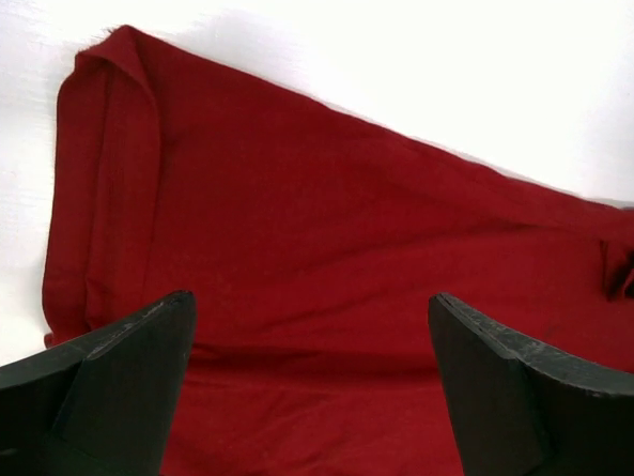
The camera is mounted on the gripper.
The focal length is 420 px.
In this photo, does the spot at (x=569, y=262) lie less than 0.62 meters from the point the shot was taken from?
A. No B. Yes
B. Yes

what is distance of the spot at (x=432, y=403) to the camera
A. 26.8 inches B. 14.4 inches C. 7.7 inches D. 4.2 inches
B. 14.4 inches

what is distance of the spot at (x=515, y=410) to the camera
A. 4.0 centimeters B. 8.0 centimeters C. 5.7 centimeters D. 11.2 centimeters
B. 8.0 centimeters

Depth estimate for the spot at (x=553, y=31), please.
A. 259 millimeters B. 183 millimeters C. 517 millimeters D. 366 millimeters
A. 259 millimeters

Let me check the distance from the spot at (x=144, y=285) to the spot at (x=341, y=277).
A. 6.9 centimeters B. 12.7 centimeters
B. 12.7 centimeters

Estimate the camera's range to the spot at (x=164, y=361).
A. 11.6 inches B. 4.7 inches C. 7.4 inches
B. 4.7 inches

